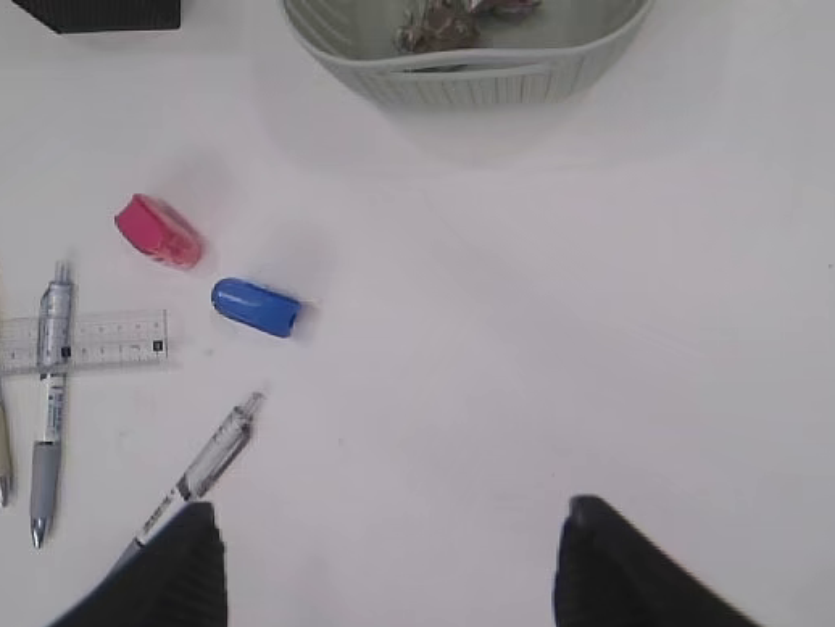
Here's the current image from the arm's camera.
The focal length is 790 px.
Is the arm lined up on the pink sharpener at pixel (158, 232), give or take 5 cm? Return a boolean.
False
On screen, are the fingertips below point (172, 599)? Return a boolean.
False.
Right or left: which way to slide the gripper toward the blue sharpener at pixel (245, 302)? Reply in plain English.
Left, no doubt.
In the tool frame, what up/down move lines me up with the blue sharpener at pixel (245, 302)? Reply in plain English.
The TCP, moving up or down in gripper coordinates to center on the blue sharpener at pixel (245, 302), needs to go 5.6 cm down.
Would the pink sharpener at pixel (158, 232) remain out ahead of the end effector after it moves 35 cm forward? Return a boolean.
False
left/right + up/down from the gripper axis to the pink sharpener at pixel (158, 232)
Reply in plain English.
Shift 10.3 cm to the left and 2.9 cm down.
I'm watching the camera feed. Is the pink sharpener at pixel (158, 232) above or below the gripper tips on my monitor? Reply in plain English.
The pink sharpener at pixel (158, 232) appears above the gripper tips in the picture.
